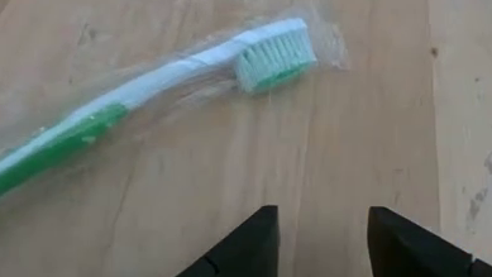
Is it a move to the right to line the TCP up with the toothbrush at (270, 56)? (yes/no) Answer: no
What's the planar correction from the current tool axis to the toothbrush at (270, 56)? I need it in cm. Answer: Go 1.4cm to the left and 3.9cm up.
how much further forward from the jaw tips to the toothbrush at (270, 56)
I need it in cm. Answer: Looks like 3.2cm.
